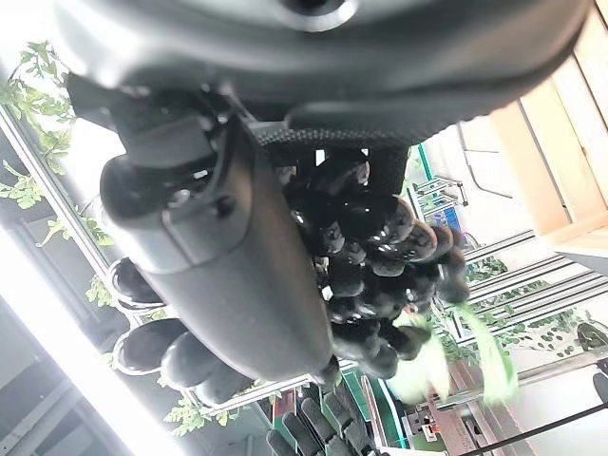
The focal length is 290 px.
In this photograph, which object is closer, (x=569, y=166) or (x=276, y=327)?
(x=276, y=327)

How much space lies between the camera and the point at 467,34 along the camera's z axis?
46mm

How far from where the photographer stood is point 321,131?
71mm

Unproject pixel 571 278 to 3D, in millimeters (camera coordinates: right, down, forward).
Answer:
(1049, 162, 1102)

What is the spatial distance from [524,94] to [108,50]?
0.270 ft

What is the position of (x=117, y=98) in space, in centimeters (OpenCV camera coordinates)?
(-3.7, -2.8, 5.7)

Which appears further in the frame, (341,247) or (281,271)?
(341,247)

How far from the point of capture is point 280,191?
7.7cm

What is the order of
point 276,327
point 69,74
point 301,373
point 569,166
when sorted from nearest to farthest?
point 69,74 → point 276,327 → point 301,373 → point 569,166

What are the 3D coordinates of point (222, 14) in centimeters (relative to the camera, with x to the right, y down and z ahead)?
(-1.2, -3.5, 4.5)

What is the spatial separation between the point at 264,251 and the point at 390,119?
42mm

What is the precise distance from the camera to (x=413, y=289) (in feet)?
0.480

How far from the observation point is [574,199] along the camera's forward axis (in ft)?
1.566

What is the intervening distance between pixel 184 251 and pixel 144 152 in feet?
0.073

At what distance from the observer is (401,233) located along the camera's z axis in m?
0.121

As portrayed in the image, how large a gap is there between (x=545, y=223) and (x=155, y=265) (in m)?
0.636

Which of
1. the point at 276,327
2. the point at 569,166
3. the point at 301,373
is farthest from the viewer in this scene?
the point at 569,166

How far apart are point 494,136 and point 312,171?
0.552m

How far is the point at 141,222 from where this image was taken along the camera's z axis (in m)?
0.061

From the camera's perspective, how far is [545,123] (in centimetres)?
45.2

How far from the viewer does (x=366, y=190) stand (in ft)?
0.389

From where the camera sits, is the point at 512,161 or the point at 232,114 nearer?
the point at 232,114

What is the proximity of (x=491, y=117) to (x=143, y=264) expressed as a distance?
641mm
